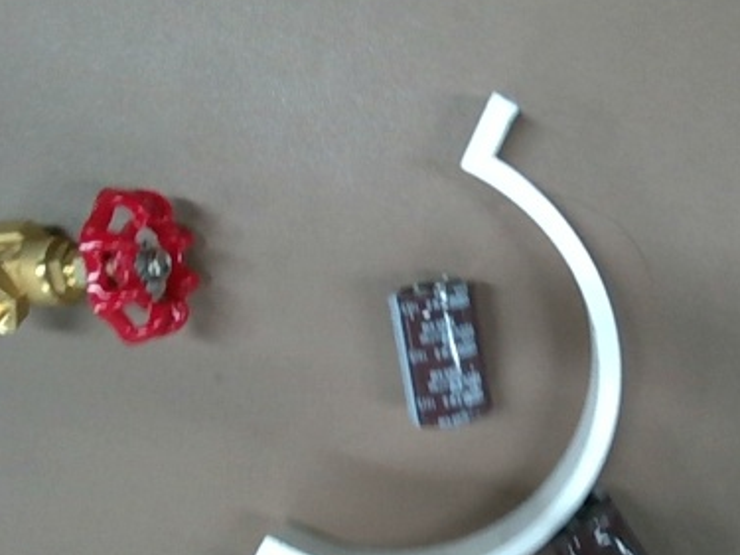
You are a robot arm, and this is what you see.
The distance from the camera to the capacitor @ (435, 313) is 25.9 cm.
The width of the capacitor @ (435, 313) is 2.7 cm.
